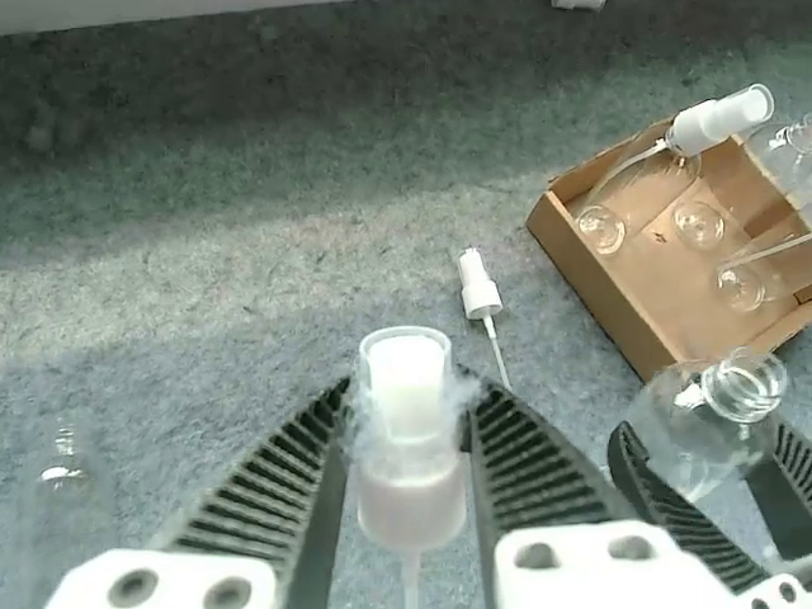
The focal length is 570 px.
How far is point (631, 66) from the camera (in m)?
0.458
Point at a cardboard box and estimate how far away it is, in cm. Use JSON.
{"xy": [650, 292], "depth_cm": 38.5}
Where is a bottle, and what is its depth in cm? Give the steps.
Position in the image: (69, 514)
Edge pixels: (22, 514), (114, 514)
Size in the image = 114 − 22 = 92 px
True size ≈ 4.4 cm
Distance = focal length × true size / size in the image = 570 × 4.4 / 92 = 27.3 cm
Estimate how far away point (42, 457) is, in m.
0.295
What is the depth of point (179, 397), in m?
0.316
